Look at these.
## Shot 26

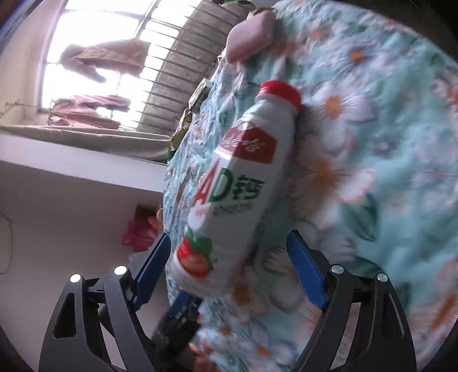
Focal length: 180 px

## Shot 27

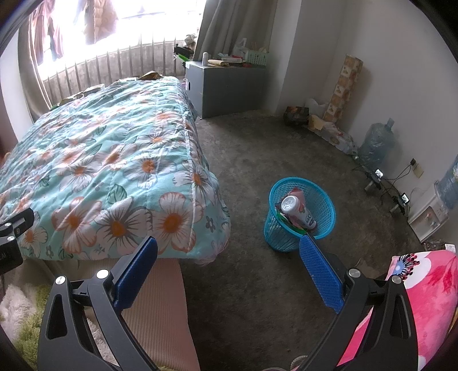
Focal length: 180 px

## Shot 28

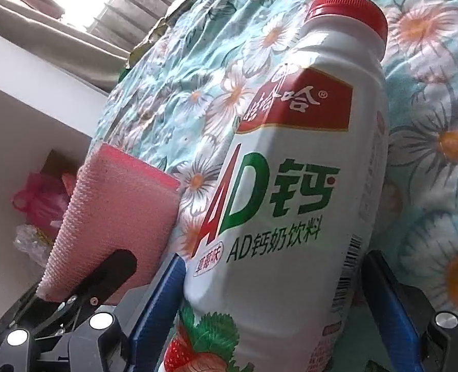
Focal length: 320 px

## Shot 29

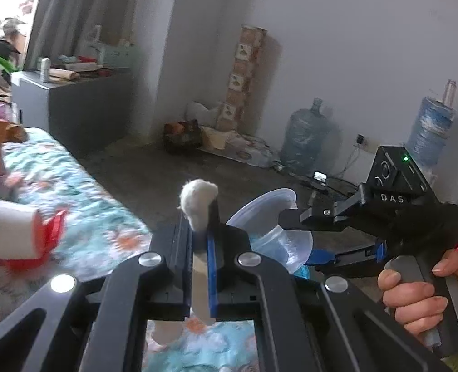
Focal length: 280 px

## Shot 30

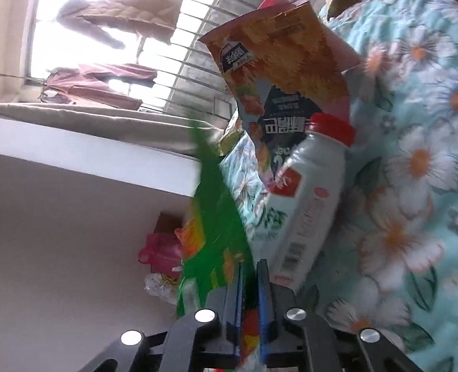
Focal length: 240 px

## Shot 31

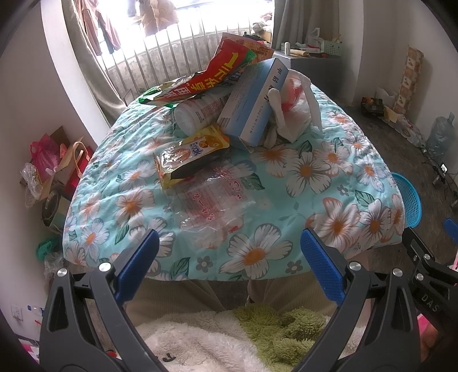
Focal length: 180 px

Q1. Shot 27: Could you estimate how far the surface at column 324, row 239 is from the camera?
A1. 28.5 inches

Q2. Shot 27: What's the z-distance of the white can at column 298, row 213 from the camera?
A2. 21.2 inches

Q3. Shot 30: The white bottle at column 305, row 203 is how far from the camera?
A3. 6.9 inches

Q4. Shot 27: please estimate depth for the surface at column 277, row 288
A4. 22.6 inches

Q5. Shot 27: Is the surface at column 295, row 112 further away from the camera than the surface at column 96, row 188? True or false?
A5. true

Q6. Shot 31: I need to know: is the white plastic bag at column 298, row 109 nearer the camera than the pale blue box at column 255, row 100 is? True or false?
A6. false

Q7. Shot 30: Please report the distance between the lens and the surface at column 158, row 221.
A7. 51.8 inches

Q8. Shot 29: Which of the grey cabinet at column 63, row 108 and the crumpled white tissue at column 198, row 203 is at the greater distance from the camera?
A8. the grey cabinet

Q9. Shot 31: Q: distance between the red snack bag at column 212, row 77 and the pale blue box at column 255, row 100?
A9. 2.7 inches

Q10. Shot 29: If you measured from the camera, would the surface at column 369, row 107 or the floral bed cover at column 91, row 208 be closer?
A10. the floral bed cover at column 91, row 208

